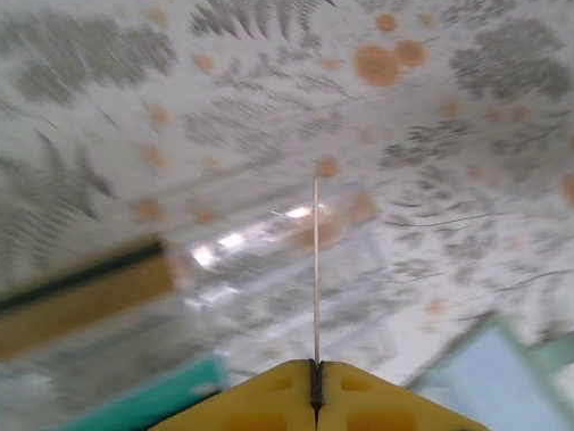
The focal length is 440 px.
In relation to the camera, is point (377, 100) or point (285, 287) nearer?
point (285, 287)

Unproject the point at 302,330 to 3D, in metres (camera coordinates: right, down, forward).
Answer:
(0.011, 0.079, 0.302)

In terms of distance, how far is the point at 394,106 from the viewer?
0.388 metres

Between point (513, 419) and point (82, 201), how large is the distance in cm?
33.6

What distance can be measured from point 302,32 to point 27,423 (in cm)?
35.6

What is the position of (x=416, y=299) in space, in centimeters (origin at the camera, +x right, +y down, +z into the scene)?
(9.7, 6.3, 32.5)

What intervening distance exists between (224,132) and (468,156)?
21.2 centimetres

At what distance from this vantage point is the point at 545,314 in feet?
1.118

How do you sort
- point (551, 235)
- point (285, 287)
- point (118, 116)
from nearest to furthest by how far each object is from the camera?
point (285, 287)
point (118, 116)
point (551, 235)

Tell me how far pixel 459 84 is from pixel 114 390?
1.249 feet

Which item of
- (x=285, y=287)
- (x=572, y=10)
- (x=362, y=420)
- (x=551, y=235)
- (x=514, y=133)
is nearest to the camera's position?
(x=362, y=420)

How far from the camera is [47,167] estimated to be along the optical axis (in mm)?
312

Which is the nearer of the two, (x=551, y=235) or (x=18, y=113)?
(x=18, y=113)

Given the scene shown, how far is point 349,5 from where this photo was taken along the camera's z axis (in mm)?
421

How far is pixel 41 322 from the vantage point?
7.58 inches

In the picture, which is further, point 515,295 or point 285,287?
point 515,295

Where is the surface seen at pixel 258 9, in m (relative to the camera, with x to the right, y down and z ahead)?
(-0.025, -0.184, 0.398)

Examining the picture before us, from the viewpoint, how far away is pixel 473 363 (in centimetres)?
31.3

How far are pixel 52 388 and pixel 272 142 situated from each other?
222mm

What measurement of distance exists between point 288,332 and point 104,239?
0.139m

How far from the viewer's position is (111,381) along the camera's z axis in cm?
27.0

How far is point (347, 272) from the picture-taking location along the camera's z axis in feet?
1.060

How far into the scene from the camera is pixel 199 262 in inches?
12.09
